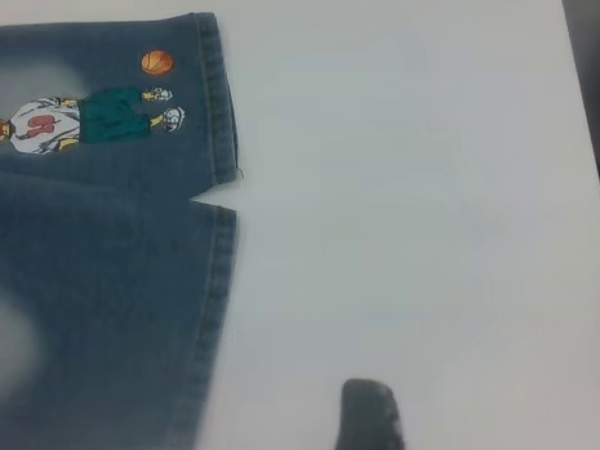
Which of these is closer to the viewer: point column 29, row 85 or point column 334, row 378?
point column 334, row 378
Please determine how far apart point column 274, row 437 and point column 76, row 422 are.
12.9 cm
Say how far point column 334, row 378 is from point column 447, row 384.
7.3 cm
Please tell me whether point column 76, row 422 or point column 25, row 102 is farther from the camera.
point column 25, row 102
